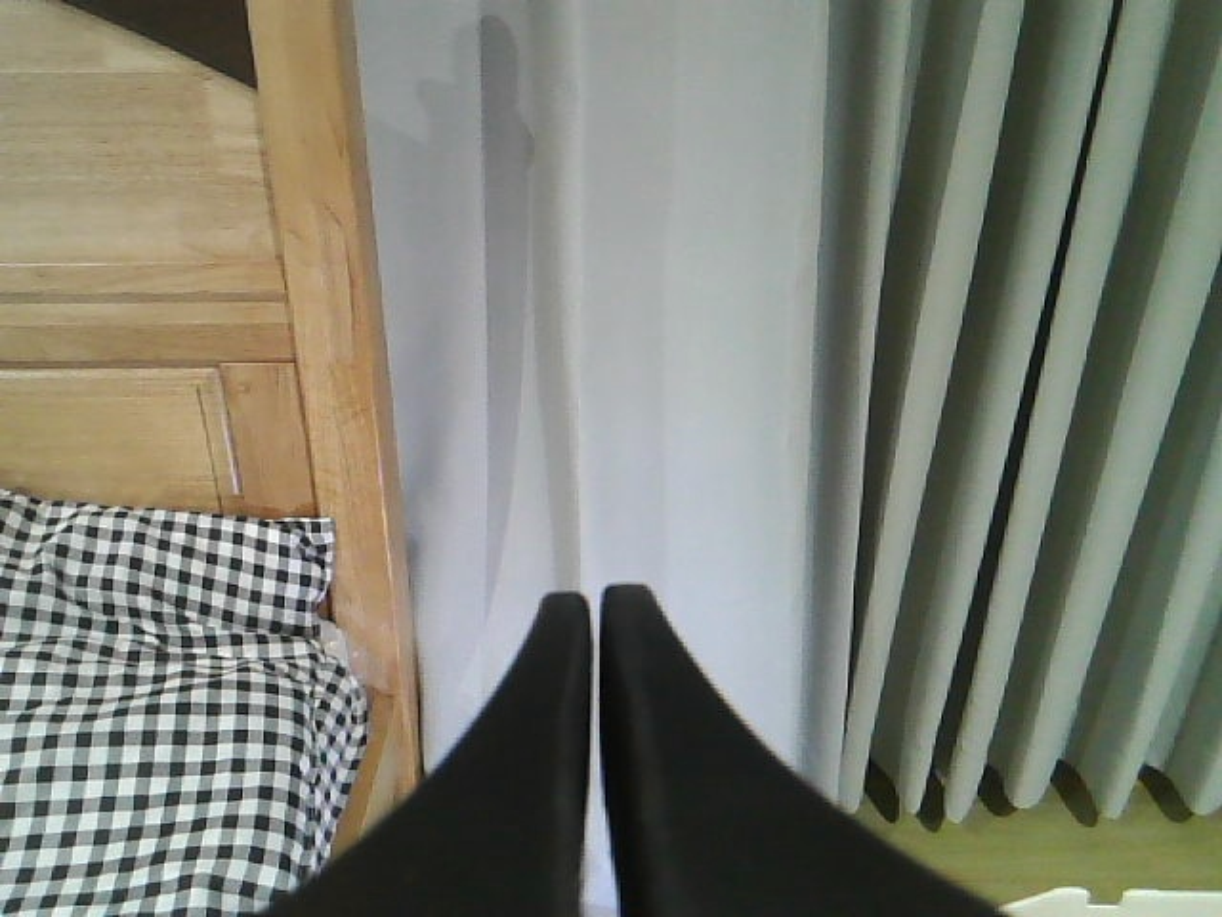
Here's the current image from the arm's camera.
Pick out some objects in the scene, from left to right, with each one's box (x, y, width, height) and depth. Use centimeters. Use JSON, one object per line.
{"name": "black white checkered cloth", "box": [0, 489, 367, 426], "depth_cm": 66.9}
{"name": "wooden bed frame", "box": [0, 0, 420, 848], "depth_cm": 76.7}
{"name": "white curtain", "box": [357, 0, 491, 774], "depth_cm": 82.2}

